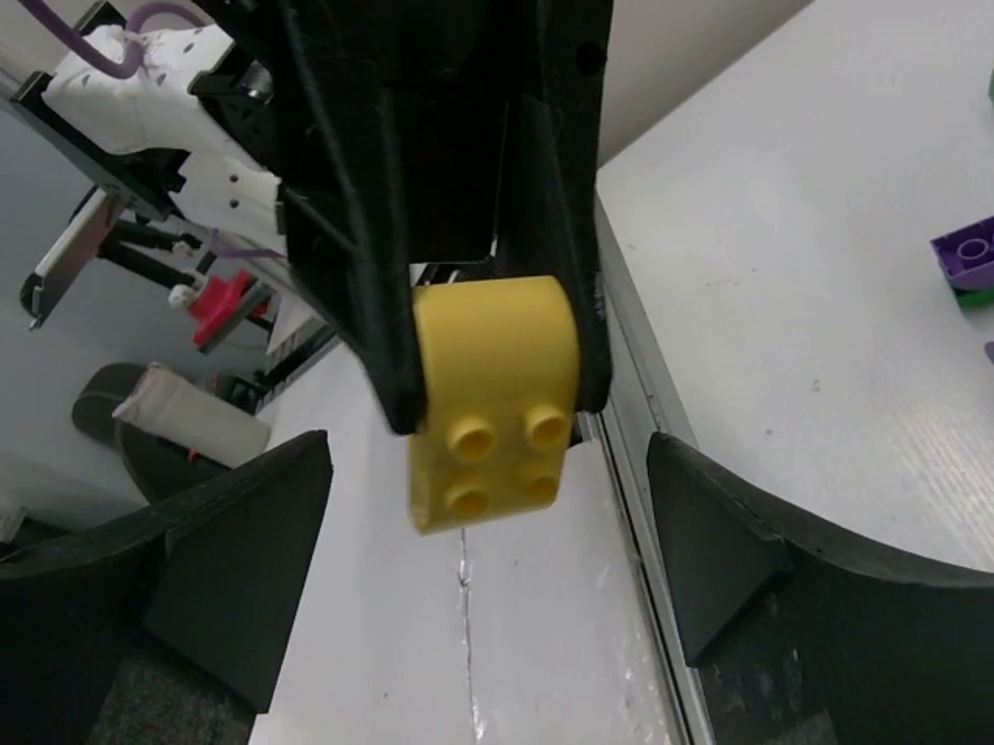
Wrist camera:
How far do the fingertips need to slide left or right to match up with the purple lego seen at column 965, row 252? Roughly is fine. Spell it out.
right by two hundred fifty-three millimetres
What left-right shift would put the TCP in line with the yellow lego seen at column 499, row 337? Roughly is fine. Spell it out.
right by four millimetres
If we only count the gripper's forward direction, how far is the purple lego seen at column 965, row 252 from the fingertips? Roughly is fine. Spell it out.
one hundred eighty-one millimetres
